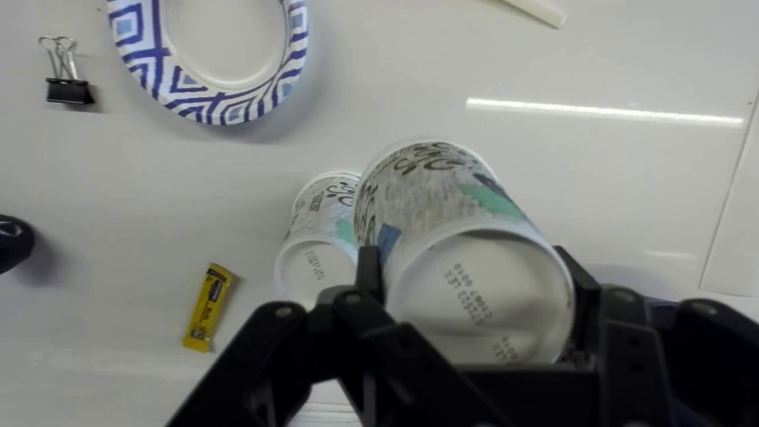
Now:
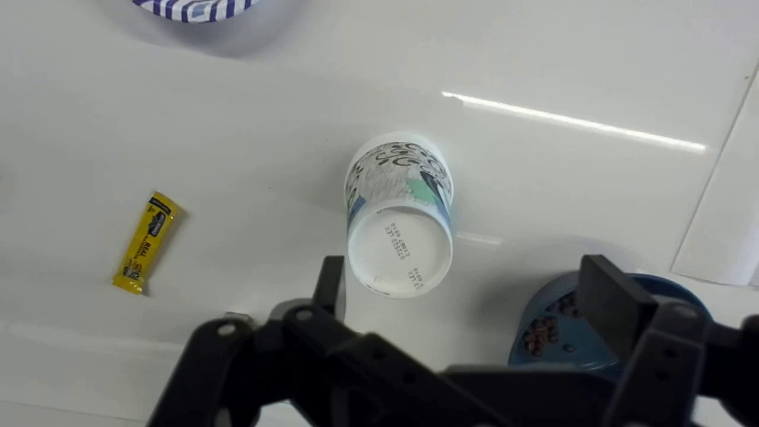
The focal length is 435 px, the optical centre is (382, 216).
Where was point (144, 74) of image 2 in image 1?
[194, 166]
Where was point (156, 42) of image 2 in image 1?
[201, 139]
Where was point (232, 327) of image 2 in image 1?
on the gripper
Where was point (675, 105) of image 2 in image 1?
[681, 136]
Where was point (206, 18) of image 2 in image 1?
[241, 120]
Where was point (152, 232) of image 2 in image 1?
[212, 298]
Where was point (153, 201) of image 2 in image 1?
[210, 272]
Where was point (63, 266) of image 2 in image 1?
[139, 333]
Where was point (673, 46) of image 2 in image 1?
[673, 84]
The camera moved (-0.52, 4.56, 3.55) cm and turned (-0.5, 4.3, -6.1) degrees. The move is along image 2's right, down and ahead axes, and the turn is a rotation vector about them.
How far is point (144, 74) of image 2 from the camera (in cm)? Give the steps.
Match in image 1: (194, 166)
Lens distortion: small
With the camera's turn undone = (194, 166) rotated by (0.5, -4.3, 6.1) degrees = (161, 138)
Parallax in y = 138 - 74 = 64 px
Pixels from centre = 138 - 216 = -78 px
Depth = (focal length × move down - pixels from centre × move ahead) / parallax = (435 × 4.56 - (-78) × 3.55) / 64 = (1983.6 - (-276.9)) / 64 = 2260.5 / 64 = 35.3 cm
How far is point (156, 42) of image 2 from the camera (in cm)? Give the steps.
Match in image 1: (201, 139)
Lens distortion: small
With the camera's turn undone = (201, 139) rotated by (0.5, -4.3, 6.1) degrees = (171, 111)
Parallax in y = 111 - 42 = 69 px
Pixels from centre = 111 - 216 = -105 px
Depth = (focal length × move down - pixels from centre × move ahead) / parallax = (435 × 4.56 - (-105) × 3.55) / 69 = (1983.6 - (-372.75)) / 69 = 2356.35 / 69 = 34.1 cm
